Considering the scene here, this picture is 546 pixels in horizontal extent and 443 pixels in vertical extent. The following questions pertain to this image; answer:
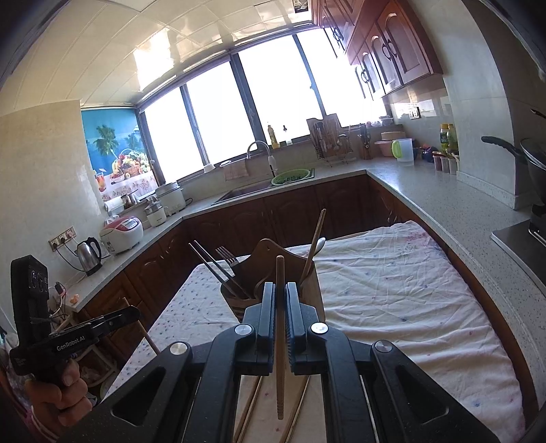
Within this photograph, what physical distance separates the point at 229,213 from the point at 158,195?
2.886 ft

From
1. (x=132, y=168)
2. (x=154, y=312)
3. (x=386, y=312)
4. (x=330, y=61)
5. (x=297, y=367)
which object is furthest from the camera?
(x=132, y=168)

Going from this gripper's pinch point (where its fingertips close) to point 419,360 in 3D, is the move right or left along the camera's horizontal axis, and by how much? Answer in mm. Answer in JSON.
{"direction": "right", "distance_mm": 212}

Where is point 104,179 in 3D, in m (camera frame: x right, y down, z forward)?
(-1.647, -0.525, 1.448)

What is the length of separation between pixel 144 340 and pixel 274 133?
1798mm

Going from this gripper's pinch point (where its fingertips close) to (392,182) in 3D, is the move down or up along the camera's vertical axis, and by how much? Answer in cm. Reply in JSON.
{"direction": "up", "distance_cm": 26.9}

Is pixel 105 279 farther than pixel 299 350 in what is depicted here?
Yes

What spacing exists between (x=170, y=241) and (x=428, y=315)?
5.148 ft

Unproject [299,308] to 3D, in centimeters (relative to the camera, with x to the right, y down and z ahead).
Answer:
(1.0, 3.3, 8.8)

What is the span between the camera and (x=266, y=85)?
1.694m

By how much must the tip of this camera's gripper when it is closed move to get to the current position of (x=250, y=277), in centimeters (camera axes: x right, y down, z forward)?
(-5.0, 4.2, 24.0)

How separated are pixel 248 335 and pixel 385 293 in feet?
1.280

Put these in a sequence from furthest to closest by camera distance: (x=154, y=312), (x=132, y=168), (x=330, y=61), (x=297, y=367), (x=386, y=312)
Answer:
(x=132, y=168)
(x=330, y=61)
(x=154, y=312)
(x=386, y=312)
(x=297, y=367)

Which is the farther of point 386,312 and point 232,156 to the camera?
point 232,156

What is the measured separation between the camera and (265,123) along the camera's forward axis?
185.8cm

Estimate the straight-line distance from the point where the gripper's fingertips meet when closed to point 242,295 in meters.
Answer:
0.234

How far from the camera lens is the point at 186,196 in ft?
7.000

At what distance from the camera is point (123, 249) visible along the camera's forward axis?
3.772 ft

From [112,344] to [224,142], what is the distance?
2.041 meters

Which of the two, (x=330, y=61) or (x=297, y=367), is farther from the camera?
(x=330, y=61)

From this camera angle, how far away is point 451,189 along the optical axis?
22.48 inches

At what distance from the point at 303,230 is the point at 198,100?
1819mm

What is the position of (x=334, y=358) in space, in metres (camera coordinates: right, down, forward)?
(0.018, 0.039, 0.057)

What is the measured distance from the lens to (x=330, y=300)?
0.418 metres

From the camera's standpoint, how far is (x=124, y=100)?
158.2 centimetres

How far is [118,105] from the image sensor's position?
60.90 inches

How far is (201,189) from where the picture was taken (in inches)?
81.81
